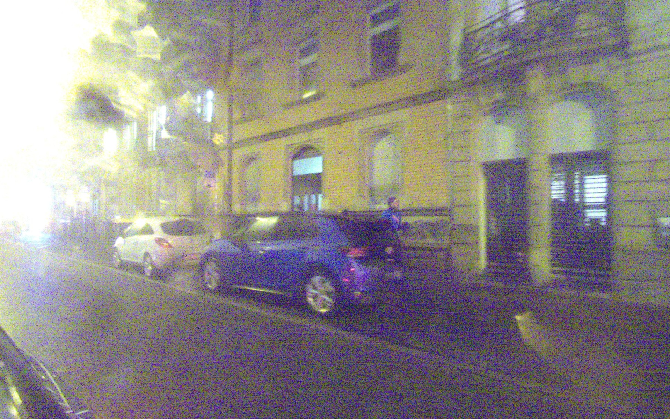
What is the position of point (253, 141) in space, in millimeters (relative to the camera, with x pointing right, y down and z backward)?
(-2882, -2346, -12299)

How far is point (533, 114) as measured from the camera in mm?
6735

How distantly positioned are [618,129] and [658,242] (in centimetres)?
186

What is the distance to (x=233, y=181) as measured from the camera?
13.3m

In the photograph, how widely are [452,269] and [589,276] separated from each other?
2.45m

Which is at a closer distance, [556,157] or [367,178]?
[556,157]

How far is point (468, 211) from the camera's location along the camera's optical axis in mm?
7429

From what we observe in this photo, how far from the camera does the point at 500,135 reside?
7.29m

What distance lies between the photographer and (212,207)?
1385 centimetres

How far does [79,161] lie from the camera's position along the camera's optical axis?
92.3 feet

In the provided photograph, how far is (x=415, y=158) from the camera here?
8.31 metres

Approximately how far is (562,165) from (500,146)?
121cm

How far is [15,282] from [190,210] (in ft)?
23.5

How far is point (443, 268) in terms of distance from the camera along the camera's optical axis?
25.0 ft

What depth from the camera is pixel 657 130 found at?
5544mm

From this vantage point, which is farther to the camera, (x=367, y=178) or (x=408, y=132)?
(x=367, y=178)

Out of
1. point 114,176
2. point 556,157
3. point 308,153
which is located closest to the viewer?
point 556,157

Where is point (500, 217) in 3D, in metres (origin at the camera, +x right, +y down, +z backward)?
(3.62, 0.17, -7.70)

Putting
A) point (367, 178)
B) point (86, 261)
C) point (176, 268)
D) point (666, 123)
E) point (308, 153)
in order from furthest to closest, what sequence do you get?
point (86, 261) → point (308, 153) → point (367, 178) → point (176, 268) → point (666, 123)

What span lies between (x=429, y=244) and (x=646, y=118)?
13.9ft

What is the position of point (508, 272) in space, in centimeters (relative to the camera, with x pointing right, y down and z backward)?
(375, 132, -759)

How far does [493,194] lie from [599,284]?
2.54 meters

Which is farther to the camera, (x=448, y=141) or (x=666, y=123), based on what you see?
(x=448, y=141)
